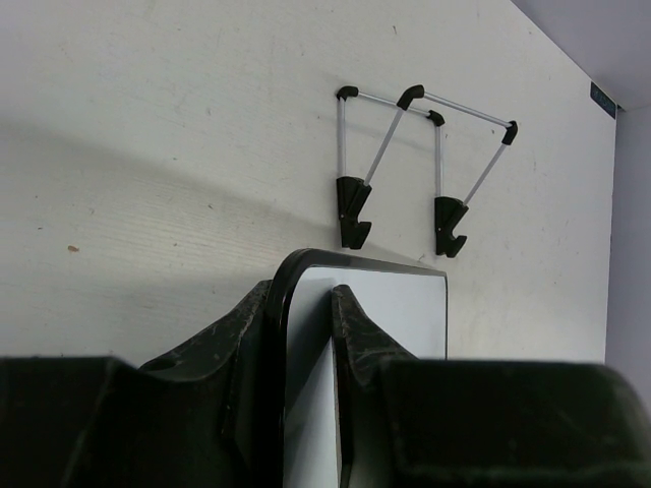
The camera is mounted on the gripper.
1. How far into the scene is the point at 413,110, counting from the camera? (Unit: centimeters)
46.8 cm
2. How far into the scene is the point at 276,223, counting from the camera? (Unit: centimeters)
37.0 cm
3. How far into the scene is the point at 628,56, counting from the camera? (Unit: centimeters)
67.9 cm
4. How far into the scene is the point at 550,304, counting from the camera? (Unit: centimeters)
62.6 cm
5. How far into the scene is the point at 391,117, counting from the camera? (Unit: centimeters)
45.3 cm
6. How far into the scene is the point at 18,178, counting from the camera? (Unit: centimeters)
26.6 cm
